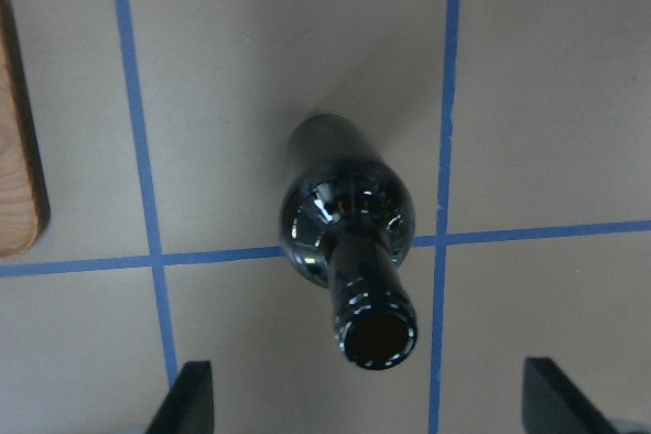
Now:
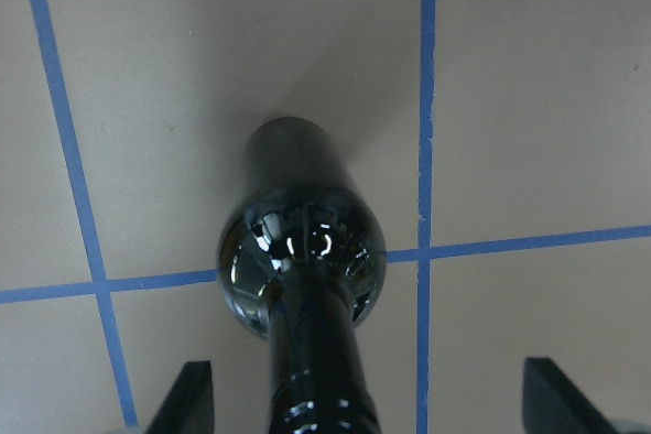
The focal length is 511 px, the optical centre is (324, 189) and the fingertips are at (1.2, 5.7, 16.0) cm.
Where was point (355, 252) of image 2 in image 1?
[390, 215]
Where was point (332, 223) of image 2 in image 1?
[373, 190]
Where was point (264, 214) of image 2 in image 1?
[317, 184]
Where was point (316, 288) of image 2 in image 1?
[362, 235]
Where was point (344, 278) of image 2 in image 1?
[384, 230]
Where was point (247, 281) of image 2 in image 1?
[306, 236]
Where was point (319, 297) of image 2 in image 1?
[365, 243]
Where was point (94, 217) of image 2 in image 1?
[155, 198]
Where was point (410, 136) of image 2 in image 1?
[432, 134]
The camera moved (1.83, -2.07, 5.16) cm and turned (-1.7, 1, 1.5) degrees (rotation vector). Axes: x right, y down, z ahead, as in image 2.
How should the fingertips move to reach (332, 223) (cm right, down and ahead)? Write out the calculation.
Match in image 1: (373, 190)
Lens distortion: small
Without the rotation = (373, 190) rotated by (1.7, -1, -1.5) degrees = (364, 174)
Parallax in y = 174 - 223 = -49 px
Pixels from centre = 174 - 189 = -15 px
Depth = (focal length * move down - pixels from centre * move ahead) / parallax = (511 * (-2.07) - (-15) * 5.16) / (-49) = (-1057.77 - (-77.4)) / (-49) = -980.37 / (-49) = 20.0 cm
Right of the camera = (x - centre x) * depth / focal length = (332 - 324) * 20.0 / 511 = 0.3 cm
Down from the camera = (y - centre y) * depth / focal length = (223 - 189) * 20.0 / 511 = 1.3 cm
From the fingertips = (right, down, depth) - fingertips = (0.3, 1.3, 20.0) - (1.2, 5.7, 16.0) = (-0.9, -4.4, 4.0) cm
Between the fingers? no
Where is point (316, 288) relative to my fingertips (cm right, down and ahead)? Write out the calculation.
Match in image 1: (362, 235)
Lens distortion: small
Without the rotation = (362, 235) rotated by (1.7, -1, -1.5) degrees = (354, 219)
Parallax in y = 219 - 288 = -69 px
Pixels from centre = 219 - 189 = 30 px
Depth = (focal length * move down - pixels from centre * move ahead) / parallax = (511 * (-2.07) - 30 * 5.16) / (-69) = (-1057.77 - 154.8) / (-69) = -1212.57 / (-69) = 17.6 cm
Right of the camera = (x - centre x) * depth / focal length = (316 - 324) * 17.6 / 511 = -0.3 cm
Down from the camera = (y - centre y) * depth / focal length = (288 - 189) * 17.6 / 511 = 3.4 cm
From the fingertips = (right, down, depth) - fingertips = (-0.3, 3.4, 17.6) - (1.2, 5.7, 16.0) = (-1.5, -2.3, 1.6) cm
Between the fingers? no
